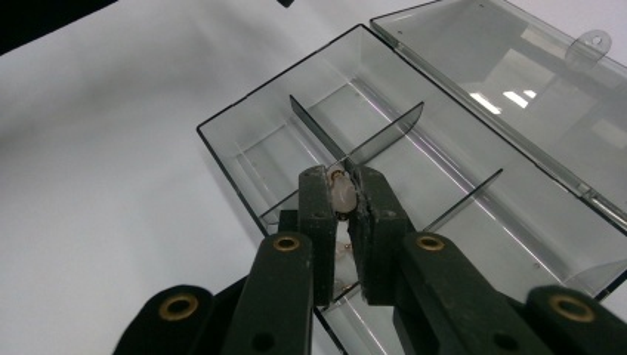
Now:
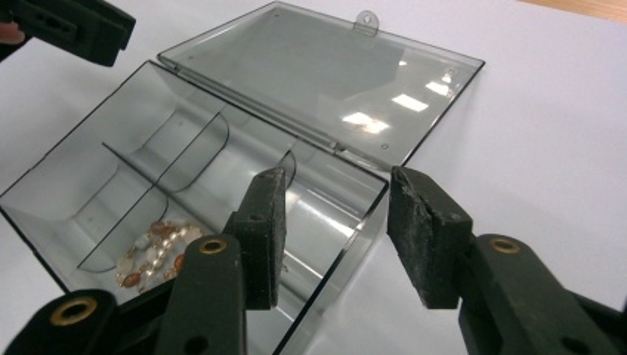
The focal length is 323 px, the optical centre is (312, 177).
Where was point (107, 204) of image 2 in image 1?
[272, 156]
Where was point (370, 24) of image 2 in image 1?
[597, 46]
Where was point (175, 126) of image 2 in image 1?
[351, 95]
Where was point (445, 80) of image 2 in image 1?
out of view
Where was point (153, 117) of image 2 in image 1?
[334, 80]
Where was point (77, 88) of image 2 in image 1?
[247, 22]
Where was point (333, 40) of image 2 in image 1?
[544, 52]
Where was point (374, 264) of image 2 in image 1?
hidden
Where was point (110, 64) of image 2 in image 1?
moved
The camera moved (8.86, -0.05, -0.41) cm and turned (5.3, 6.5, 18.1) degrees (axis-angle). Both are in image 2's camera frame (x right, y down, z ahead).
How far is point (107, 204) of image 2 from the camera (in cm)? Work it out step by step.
Same point in image 1: (272, 156)
Lens distortion: small
With the camera's turn undone = (272, 156) rotated by (-5.3, -6.5, -18.1) degrees = (235, 205)
Shift in x = 235 - 107 = 128 px
Pixels from centre = 235 - 312 = -77 px
Depth = (focal length * move right - pixels from centre * move ahead) / shift = (323 * 8.86 - (-77) * (-0.41)) / 128 = (2861.78 - 31.57) / 128 = 2830.21 / 128 = 22.1 cm
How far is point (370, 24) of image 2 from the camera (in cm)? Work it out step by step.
Same point in image 1: (597, 46)
Lens distortion: small
With the camera's turn undone = (597, 46) rotated by (-5.3, -6.5, -18.1) degrees = (486, 21)
Shift in x = 486 - 370 = 116 px
Pixels from centre = 486 - 312 = 174 px
Depth = (focal length * move right - pixels from centre * move ahead) / shift = (323 * 8.86 - 174 * (-0.41)) / 116 = (2861.78 - (-71.34)) / 116 = 2933.12 / 116 = 25.3 cm
